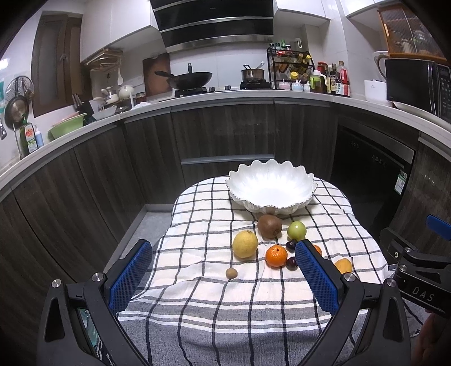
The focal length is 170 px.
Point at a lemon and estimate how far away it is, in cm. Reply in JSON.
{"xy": [245, 243], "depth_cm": 33.8}
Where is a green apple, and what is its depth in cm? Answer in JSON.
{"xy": [296, 230], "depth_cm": 36.9}
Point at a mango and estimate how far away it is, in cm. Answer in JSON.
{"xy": [344, 265], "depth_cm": 26.2}
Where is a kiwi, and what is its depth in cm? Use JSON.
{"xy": [270, 226], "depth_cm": 38.8}
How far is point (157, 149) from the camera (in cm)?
104.3
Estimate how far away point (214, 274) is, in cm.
33.3
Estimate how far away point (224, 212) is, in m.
0.52
